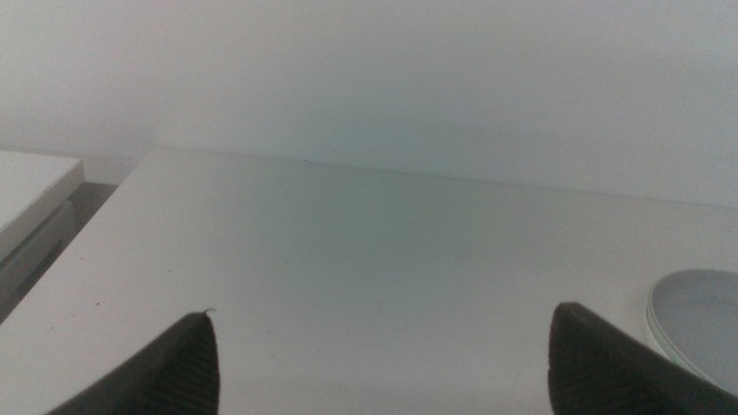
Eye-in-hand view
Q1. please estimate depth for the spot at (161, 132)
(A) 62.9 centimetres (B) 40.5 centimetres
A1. A

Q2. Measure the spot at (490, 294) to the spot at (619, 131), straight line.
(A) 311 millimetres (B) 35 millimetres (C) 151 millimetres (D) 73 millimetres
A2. A

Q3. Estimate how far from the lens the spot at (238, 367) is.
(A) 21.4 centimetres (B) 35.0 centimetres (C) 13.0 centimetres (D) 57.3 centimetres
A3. B

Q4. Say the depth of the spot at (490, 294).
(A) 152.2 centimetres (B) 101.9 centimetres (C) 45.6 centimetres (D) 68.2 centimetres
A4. C

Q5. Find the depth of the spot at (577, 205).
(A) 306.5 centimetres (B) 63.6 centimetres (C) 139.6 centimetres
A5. B

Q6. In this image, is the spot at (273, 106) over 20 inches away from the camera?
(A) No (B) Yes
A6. B

